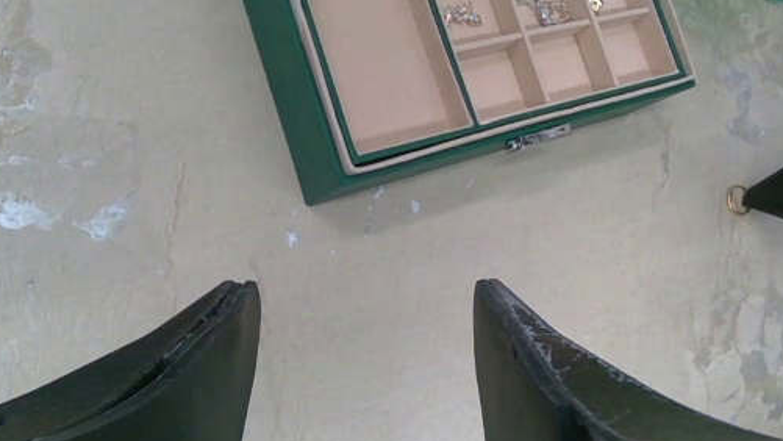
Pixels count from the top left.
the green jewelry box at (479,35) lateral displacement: right by 5 centimetres
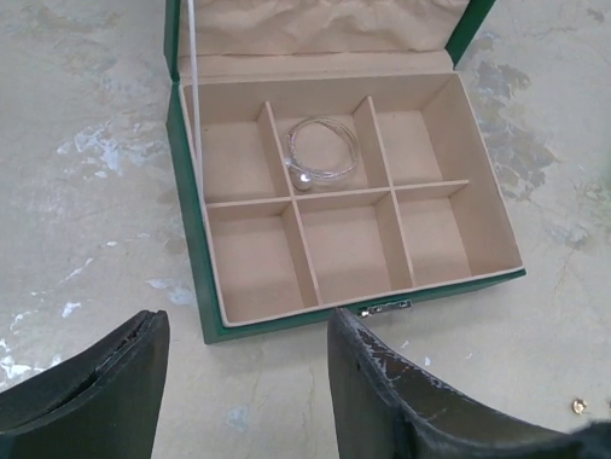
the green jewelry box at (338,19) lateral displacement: right by 5 centimetres
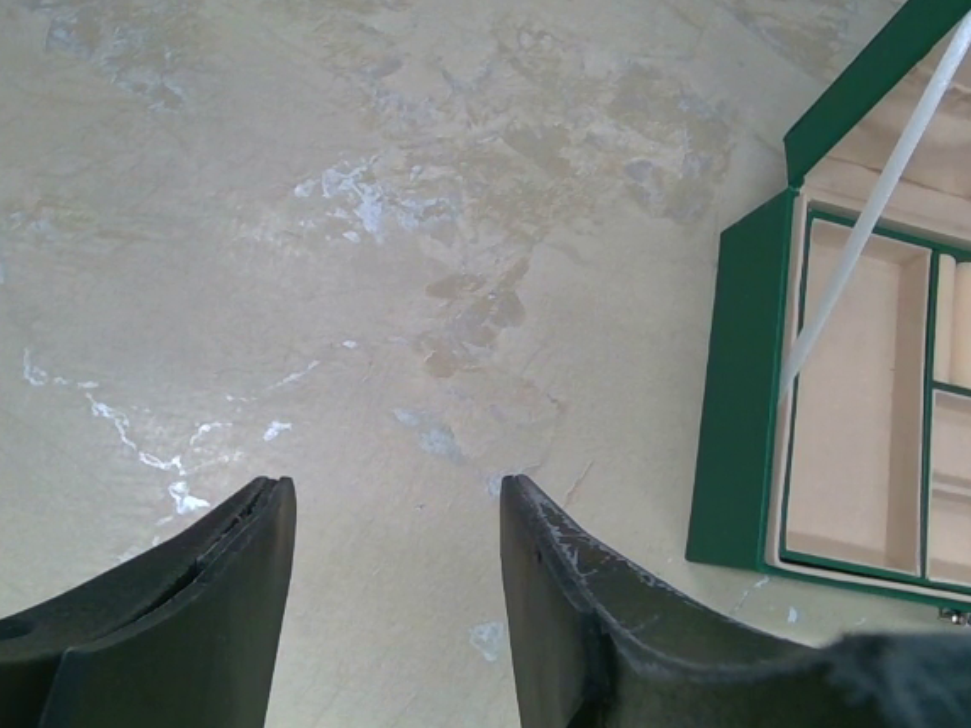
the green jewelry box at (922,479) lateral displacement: right by 22 centimetres
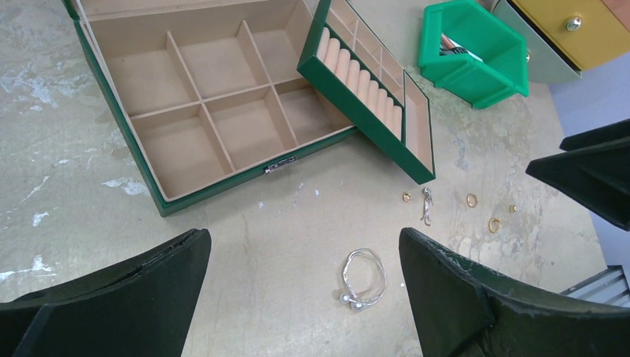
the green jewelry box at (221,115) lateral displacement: left by 10 centimetres
